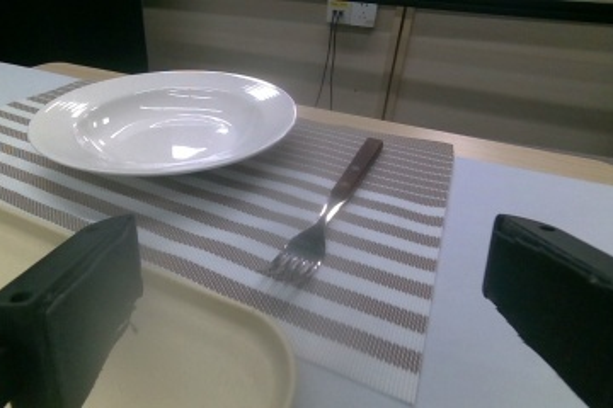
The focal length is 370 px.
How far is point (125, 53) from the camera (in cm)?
119.9
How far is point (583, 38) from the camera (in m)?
1.11
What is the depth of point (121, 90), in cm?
36.0
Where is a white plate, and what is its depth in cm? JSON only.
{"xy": [174, 123], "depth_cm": 35.6}
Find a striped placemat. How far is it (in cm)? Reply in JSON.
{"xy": [220, 216], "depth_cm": 24.7}
